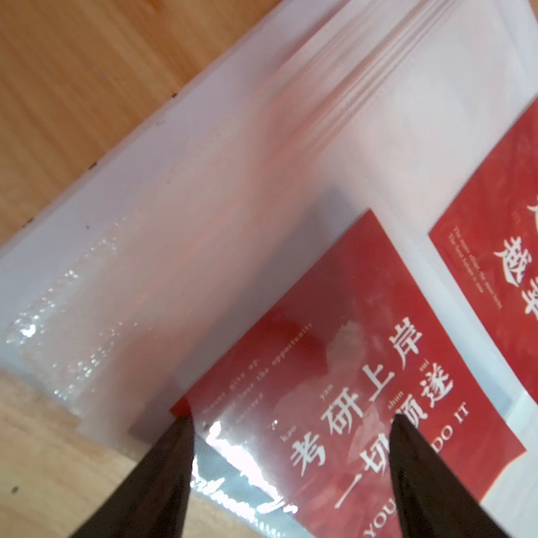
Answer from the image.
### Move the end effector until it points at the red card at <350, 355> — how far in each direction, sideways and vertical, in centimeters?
right: 2.6 cm, up: 0.0 cm

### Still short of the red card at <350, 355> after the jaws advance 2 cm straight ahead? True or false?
true

